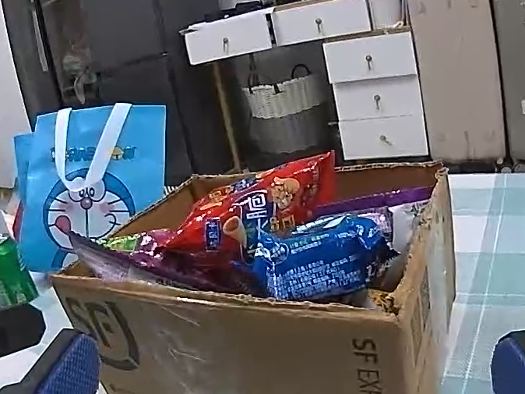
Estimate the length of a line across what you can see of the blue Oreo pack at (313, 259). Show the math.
Physical size ≈ 5.5 cm
Opposite edges: (253, 272), (388, 245)
Size in pixels = sqrt((388 - 253)^2 + (272 - 245)^2) = 138 px
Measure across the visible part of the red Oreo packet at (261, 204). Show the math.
Physical size ≈ 9.1 cm
Opposite edges: (185, 252), (333, 161)
Size in pixels = sqrt((333 - 185)^2 + (252 - 161)^2) = 174 px
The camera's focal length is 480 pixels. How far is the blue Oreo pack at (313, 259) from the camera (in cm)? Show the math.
Depth = focal length * physical size / size in pixels = 480 * 5.5 / 138 = 19.1 cm
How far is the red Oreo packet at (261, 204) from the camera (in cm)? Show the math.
Depth = focal length * physical size / size in pixels = 480 * 9.1 / 174 = 25.1 cm
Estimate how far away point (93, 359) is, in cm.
10.3
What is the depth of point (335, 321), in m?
0.164
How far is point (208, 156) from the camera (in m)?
2.279
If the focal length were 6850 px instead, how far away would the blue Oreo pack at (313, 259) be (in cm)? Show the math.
Depth = focal length * physical size / size in pixels = 6850 * 5.5 / 138 = 273.0 cm
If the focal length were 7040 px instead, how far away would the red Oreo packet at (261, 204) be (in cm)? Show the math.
Depth = focal length * physical size / size in pixels = 7040 * 9.1 / 174 = 368.2 cm
